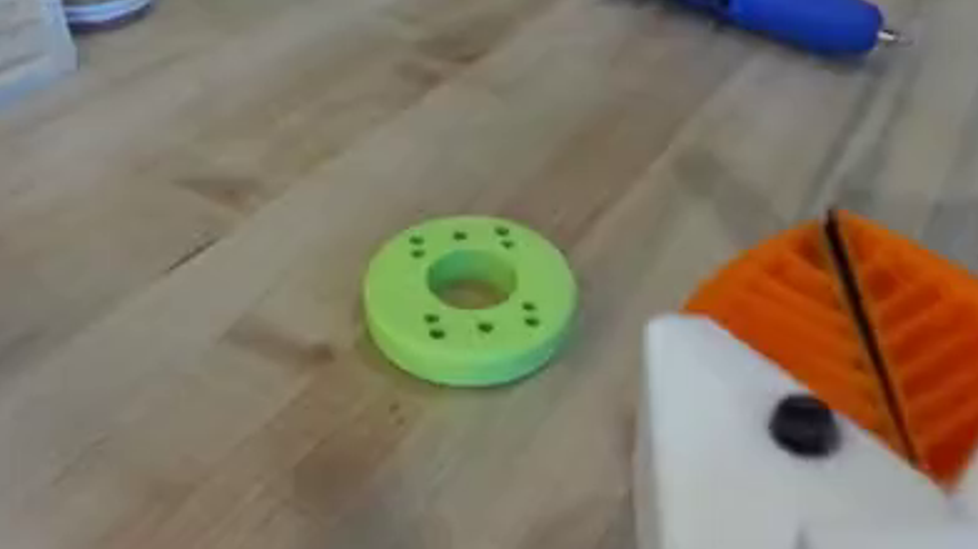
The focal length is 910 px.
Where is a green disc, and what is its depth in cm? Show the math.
Location: (467, 278)
Edges: (365, 301), (575, 301)
Size in pixels = 575 - 365 = 210 px
Physical size ≈ 8.6 cm
Depth = focal length × physical size / size in pixels = 910 × 8.6 / 210 = 37.3 cm
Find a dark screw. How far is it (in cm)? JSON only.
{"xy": [804, 432], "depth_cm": 10.9}
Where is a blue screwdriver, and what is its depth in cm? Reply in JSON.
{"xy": [812, 13], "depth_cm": 61.0}
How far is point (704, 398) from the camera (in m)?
0.116
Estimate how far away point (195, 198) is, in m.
0.433
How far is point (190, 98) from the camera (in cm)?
49.8
